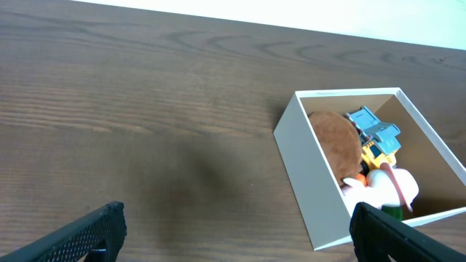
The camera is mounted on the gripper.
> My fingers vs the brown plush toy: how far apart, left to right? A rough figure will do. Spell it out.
Right five inches.
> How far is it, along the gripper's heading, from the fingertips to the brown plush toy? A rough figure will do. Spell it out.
Nine inches.
